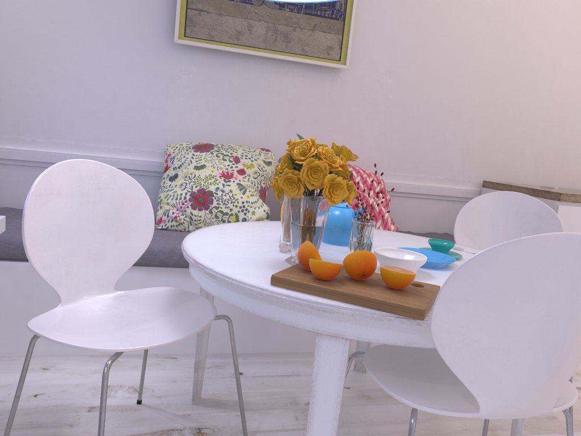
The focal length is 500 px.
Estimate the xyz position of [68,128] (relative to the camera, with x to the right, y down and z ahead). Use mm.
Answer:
(-1142, -461, 2594)

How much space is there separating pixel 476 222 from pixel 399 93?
113cm

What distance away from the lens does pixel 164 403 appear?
1.77 meters

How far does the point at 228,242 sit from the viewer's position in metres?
1.55

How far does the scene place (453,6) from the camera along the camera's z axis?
3036mm

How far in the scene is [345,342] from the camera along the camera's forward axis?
1.09 m

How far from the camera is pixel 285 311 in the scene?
112 centimetres

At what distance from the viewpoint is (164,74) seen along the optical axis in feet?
8.76

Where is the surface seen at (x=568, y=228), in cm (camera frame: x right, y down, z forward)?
(148, 6, 268)

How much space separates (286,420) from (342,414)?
22 centimetres

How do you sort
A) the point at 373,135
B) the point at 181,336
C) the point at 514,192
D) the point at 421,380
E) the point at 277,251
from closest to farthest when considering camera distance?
1. the point at 421,380
2. the point at 181,336
3. the point at 277,251
4. the point at 514,192
5. the point at 373,135

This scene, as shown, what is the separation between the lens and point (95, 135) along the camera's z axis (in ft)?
8.64

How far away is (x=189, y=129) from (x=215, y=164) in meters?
0.40

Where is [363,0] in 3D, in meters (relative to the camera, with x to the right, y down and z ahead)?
(0.42, -1.24, 2.89)

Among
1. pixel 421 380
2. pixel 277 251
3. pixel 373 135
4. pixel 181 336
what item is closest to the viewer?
pixel 421 380

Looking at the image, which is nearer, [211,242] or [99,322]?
[99,322]

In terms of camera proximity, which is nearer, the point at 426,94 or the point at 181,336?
the point at 181,336

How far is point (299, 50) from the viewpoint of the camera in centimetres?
277

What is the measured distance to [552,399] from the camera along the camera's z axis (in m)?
1.06

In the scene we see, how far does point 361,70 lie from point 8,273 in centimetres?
211

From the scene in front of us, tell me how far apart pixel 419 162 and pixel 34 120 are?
2.19 m

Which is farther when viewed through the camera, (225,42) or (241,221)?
(225,42)

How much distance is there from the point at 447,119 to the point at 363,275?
2.29 metres
